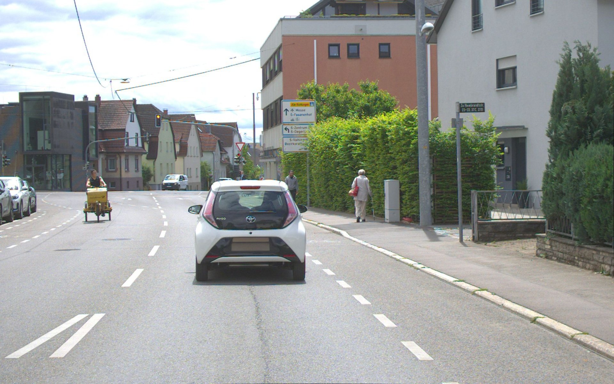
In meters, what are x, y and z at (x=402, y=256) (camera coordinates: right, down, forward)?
(1.83, 1.27, 20.51)

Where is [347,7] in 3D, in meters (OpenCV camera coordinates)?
(2.61, -11.06, 67.72)

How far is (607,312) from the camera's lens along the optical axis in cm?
1160

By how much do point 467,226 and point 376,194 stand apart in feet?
15.0

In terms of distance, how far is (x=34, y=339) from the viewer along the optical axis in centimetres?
1029

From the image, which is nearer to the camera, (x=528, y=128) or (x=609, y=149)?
(x=609, y=149)

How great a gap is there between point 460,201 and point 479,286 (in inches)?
562

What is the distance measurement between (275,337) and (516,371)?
2608 mm

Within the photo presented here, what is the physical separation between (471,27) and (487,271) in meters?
25.5

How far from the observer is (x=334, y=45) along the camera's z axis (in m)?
64.2

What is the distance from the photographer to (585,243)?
16901 millimetres

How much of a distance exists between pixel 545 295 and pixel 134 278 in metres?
6.35

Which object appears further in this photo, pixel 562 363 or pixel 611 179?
pixel 611 179

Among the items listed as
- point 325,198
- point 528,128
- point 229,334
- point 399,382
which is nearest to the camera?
point 399,382

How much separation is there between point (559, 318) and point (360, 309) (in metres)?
2.40

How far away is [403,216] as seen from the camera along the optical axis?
1214 inches

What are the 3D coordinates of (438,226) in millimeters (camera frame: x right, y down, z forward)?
(3468, 975, 28471)

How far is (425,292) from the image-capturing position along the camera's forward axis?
1452 centimetres

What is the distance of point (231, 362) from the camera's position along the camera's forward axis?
8.97 meters

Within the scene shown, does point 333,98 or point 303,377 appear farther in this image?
point 333,98

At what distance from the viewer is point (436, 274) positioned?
1703 centimetres

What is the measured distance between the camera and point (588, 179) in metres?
16.5

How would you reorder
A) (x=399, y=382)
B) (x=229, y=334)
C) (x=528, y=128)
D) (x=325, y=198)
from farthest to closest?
(x=325, y=198)
(x=528, y=128)
(x=229, y=334)
(x=399, y=382)
